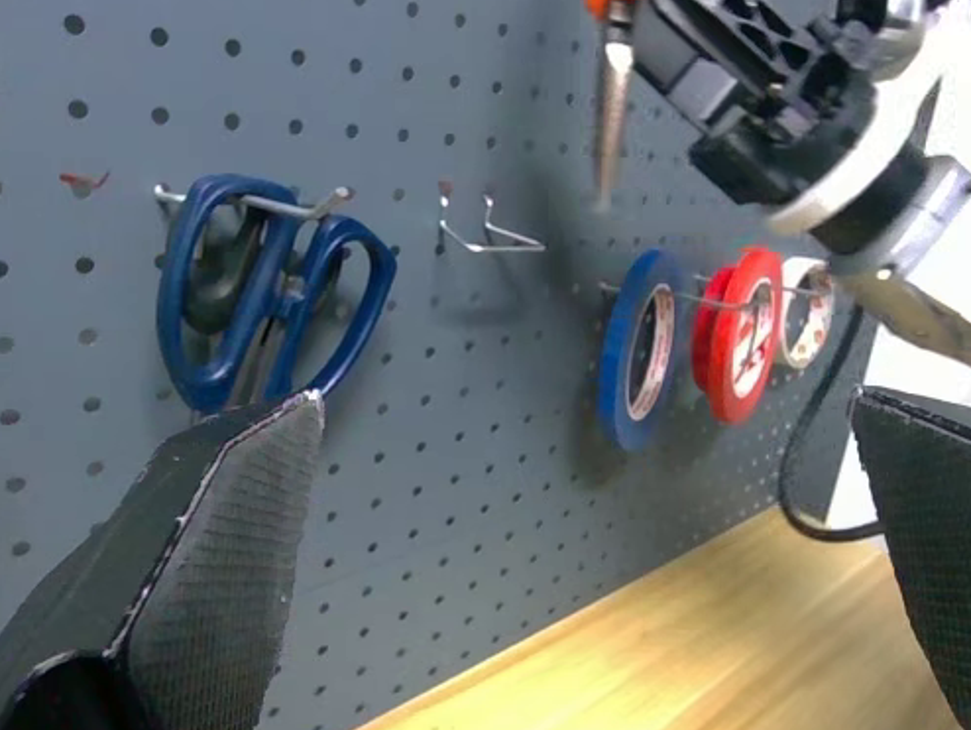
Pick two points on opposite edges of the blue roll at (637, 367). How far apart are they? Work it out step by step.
Real size ≈ 10.9 cm
Opposite edges: (615, 440), (672, 256)
Size in pixels = √((672 − 615)² + (440 − 256)²) = 193 px
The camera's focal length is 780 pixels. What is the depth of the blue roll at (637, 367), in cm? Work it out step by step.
Distance = focal length × real size ÷ size in pixels = 780 × 10.9 ÷ 193 = 44.1 cm
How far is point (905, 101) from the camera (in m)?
0.256
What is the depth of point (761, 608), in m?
0.558
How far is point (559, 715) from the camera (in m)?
0.436
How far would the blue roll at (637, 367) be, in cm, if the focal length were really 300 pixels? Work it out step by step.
Distance = focal length × real size ÷ size in pixels = 300 × 10.9 ÷ 193 = 16.9 cm
